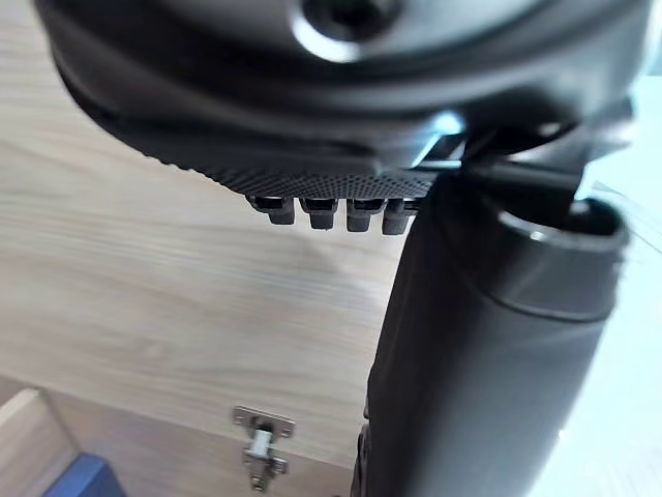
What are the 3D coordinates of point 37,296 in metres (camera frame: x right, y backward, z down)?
(-0.287, -0.285, 0.030)

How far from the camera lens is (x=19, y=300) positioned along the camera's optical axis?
0.293 metres

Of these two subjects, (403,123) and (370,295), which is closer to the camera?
(403,123)

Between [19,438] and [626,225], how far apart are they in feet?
1.707

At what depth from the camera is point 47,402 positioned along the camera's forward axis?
13.58 inches

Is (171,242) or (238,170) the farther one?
(171,242)

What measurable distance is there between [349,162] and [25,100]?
317 millimetres

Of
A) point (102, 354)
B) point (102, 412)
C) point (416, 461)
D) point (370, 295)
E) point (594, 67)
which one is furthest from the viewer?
point (102, 412)

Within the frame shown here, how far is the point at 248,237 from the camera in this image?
0.734 ft

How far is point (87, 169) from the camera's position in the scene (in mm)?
233

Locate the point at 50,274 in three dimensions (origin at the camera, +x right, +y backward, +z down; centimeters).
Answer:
(-26.3, -27.4, 0.9)

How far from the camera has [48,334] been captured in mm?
299

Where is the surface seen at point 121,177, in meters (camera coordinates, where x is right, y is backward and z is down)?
(-0.166, -0.229, -0.065)

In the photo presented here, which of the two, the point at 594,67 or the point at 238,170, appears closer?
the point at 594,67

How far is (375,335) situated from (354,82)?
0.663 ft

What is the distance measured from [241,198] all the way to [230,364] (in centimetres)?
14.3

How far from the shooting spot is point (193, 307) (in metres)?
0.252

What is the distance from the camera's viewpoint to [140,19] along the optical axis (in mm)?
38

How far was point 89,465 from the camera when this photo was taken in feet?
1.282

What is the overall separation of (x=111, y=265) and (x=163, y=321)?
0.205ft

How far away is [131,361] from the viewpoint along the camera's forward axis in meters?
0.287

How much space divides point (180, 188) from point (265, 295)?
0.322 feet

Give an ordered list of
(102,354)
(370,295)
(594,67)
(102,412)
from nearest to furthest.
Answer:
(594,67) → (370,295) → (102,354) → (102,412)
